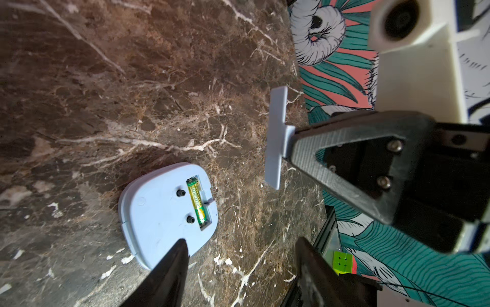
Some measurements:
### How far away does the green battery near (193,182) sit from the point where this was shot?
~7.7 in.

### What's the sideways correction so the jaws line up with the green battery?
2.1 in to the left.

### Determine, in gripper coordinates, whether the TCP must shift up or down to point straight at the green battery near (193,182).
Down.

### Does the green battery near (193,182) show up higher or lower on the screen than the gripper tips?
Higher.

